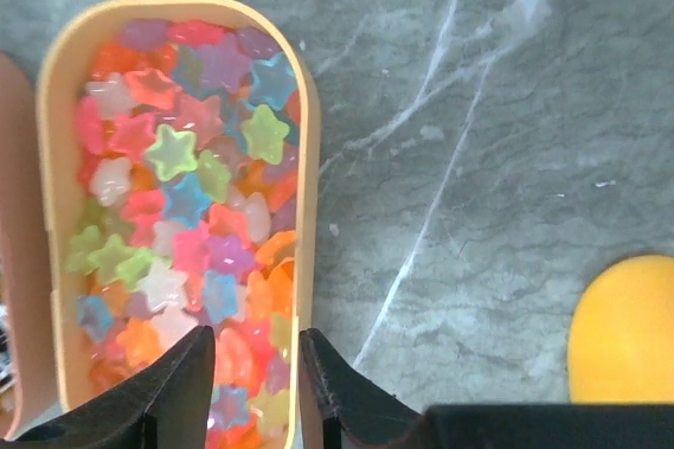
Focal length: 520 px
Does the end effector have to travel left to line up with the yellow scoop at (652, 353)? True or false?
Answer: False.
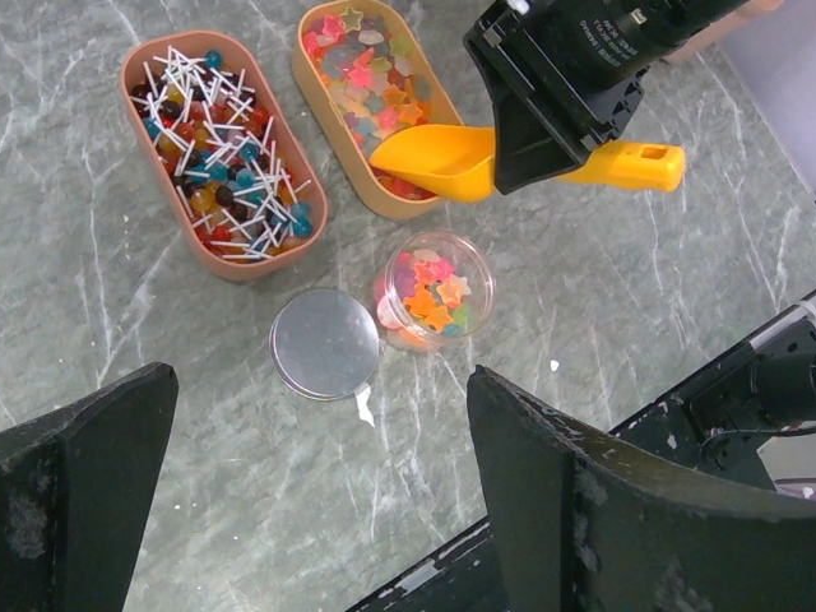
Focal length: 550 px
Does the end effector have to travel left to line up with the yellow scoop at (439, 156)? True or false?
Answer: False.
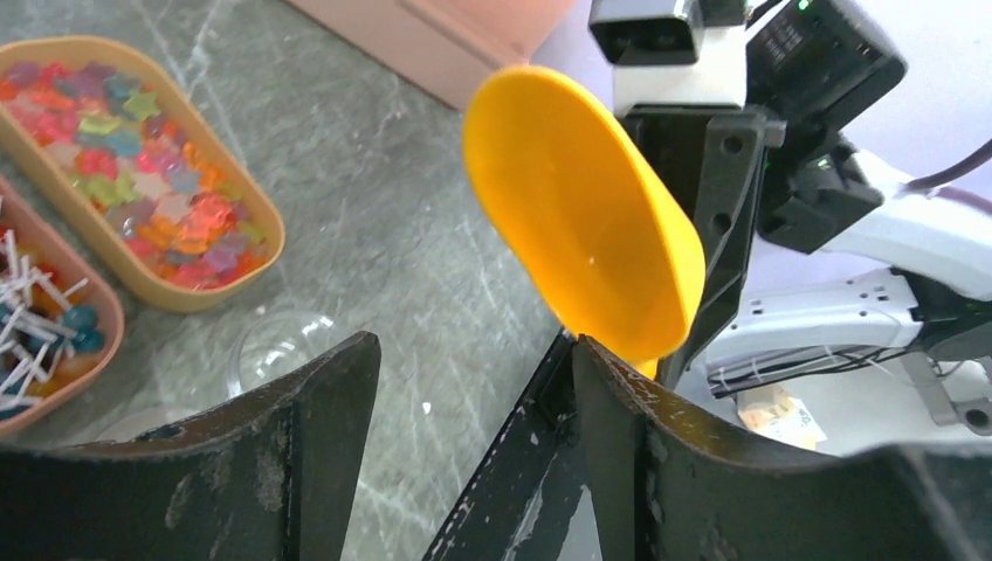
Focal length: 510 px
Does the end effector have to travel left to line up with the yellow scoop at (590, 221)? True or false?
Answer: False.
